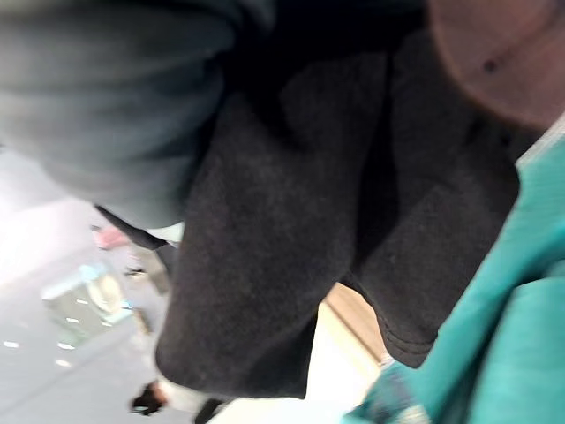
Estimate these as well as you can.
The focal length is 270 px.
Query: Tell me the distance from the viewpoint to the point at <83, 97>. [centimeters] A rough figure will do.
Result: Somewhere near 5cm.
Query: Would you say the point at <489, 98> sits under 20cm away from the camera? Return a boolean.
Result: true
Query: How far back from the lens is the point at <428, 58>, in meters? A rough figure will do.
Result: I'd say 0.07m.
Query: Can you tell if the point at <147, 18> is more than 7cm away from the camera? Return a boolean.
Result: false
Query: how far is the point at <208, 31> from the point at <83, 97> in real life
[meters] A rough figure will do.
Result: Close to 0.03m.
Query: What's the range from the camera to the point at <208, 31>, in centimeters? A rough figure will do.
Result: It's about 5cm away.
